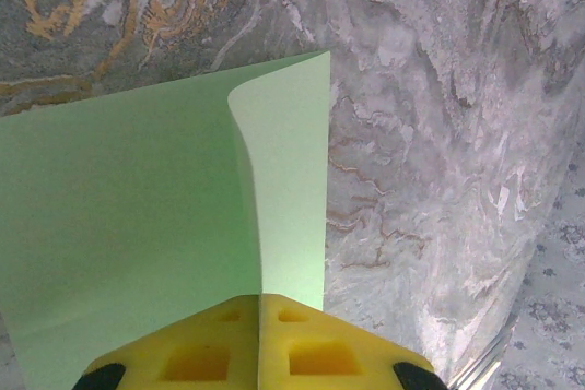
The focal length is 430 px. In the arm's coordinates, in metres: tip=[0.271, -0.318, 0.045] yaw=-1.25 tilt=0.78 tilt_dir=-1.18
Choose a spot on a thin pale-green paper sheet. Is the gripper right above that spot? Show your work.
Thin pale-green paper sheet: at (127, 211)
Spot straight below the gripper: (181, 263)
Gap right in the image ≈ -0.012 m
Gap up in the image ≈ 0.021 m
Image right, in the arm's axes = (cos(yaw), sin(yaw)) = (cos(-1.25), sin(-1.25)) = (0.315, -0.949)
Image up, in the arm's axes = (-sin(yaw), cos(yaw)) = (0.949, 0.315)
Move = gap right × image right + gap up × image up = -0.012 × (0.315, -0.949) + 0.021 × (0.949, 0.315) = (0.016, 0.018) m
Goal = tip + move = (0.271, -0.318) + (0.016, 0.018) = (0.287, -0.300) m
Length of the move = √(0.016² + 0.018²) = 0.024 m
Lined up (within 0.02 m)? 0.024 ≥ 0.02, so no
